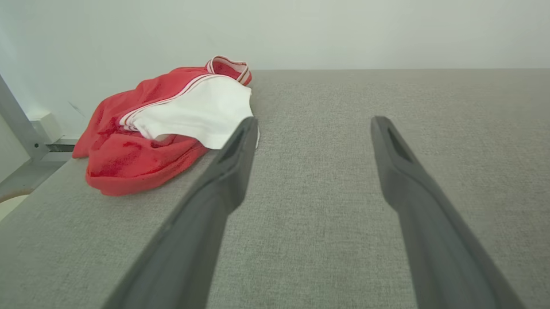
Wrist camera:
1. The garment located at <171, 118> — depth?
Roughly 27.3 cm
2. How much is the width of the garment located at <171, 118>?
Roughly 16.7 cm
